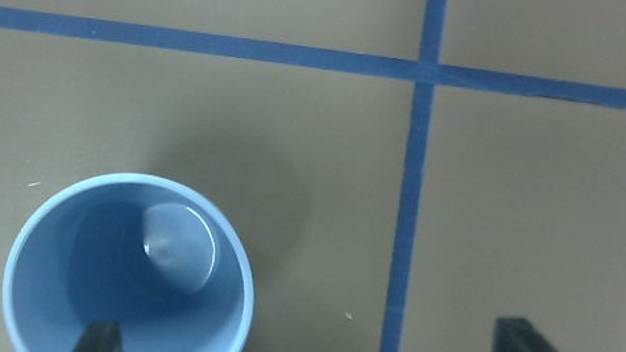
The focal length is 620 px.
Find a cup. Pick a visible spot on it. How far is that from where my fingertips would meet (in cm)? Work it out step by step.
Where the fingertips would meet: pixel (305, 339), depth ≈ 15.9 cm
Cup: pixel (132, 249), depth ≈ 29.3 cm
Ahead = object depth − fingertip depth = 29.3 − 15.9 = 13.4 cm
Right of the fingertips ≈ -7.2 cm
Down from the fingertips ≈ -1.0 cm
Straight-line distance = √(ahead² + right² + down²) = √(13.4² + (-7.2)² + (-1.0)²) = 15.2 cm
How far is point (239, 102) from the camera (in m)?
0.291
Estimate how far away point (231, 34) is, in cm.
28.9
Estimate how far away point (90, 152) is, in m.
0.291
